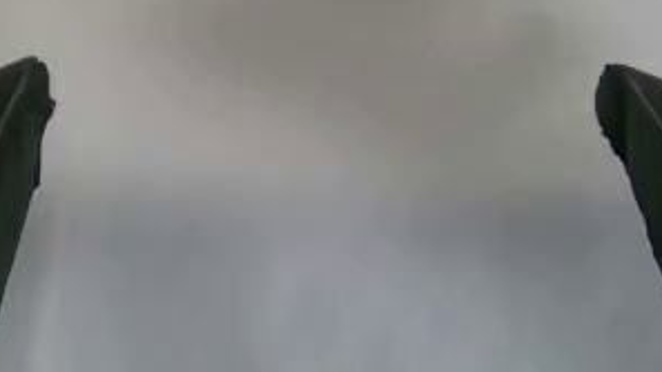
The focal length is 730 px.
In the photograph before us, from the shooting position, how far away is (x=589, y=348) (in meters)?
0.653

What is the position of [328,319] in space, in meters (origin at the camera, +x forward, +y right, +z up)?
(0.751, -0.005, -0.131)

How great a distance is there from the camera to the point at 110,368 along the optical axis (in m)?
0.858

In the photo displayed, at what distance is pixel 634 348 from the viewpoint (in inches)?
25.16

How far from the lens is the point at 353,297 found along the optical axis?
0.742m

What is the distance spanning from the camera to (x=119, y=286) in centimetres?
86.0

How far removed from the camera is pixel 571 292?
0.662m

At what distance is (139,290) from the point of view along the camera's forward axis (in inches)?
33.38

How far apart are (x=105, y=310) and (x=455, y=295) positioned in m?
0.417

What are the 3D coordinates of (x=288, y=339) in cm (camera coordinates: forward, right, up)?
(76.8, -4.6, -15.5)

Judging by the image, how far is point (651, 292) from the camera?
0.636 meters

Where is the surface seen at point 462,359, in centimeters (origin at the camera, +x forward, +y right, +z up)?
(69.5, 11.6, -15.5)

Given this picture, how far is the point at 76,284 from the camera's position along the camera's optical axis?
880 mm
